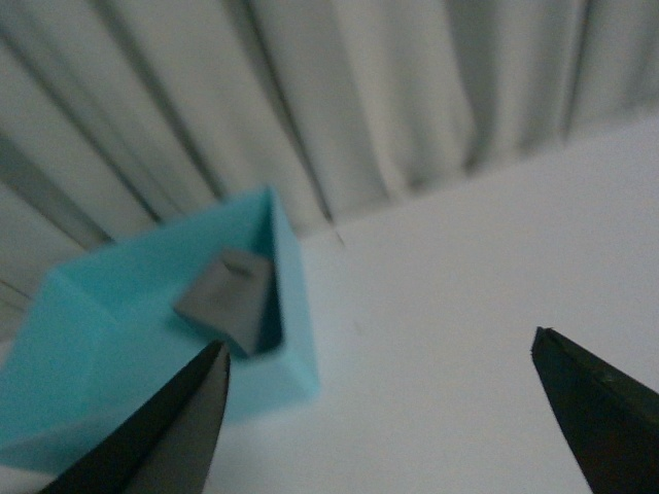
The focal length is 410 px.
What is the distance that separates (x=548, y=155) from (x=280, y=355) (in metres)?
0.422

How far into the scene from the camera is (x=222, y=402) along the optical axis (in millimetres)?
97

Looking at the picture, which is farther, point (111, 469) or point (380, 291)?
point (380, 291)

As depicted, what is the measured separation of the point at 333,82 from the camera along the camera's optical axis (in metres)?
0.406

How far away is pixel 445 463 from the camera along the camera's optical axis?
329 mm

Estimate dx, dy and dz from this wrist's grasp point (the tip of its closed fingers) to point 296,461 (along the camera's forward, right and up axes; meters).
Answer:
(0.264, -0.038, -0.165)

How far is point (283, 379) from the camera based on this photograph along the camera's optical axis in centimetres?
35.4

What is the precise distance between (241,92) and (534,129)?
362 millimetres

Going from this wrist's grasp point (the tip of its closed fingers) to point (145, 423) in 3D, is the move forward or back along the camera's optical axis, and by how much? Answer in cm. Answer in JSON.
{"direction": "back", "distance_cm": 2.9}

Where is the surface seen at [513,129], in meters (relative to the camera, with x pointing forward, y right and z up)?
(0.507, 0.228, 0.153)

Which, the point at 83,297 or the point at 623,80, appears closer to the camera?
the point at 623,80

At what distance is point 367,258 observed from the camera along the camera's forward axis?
49.3cm

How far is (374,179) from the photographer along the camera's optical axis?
52.0cm

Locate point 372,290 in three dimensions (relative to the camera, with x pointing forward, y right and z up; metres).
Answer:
(0.461, 0.047, -0.044)

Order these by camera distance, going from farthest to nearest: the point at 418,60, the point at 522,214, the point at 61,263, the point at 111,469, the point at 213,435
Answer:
the point at 61,263 → the point at 522,214 → the point at 418,60 → the point at 213,435 → the point at 111,469

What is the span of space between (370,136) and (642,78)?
1.079 feet

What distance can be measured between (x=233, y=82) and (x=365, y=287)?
0.839ft

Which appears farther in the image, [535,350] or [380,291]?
[380,291]

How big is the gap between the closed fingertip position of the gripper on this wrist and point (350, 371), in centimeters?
32.0

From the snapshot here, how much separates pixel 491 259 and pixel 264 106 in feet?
0.962

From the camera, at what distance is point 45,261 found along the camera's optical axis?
1.734 feet

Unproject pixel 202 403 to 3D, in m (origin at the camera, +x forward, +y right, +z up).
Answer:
(0.084, -0.026, -0.031)

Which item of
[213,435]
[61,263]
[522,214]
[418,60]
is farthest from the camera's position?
[61,263]

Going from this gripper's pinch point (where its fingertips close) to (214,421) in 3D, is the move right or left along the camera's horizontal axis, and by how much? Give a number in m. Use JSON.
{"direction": "left", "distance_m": 0.033}

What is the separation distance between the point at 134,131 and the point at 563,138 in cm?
51.4

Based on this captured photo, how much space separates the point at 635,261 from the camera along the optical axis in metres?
0.393

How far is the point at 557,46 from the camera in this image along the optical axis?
16.76 inches
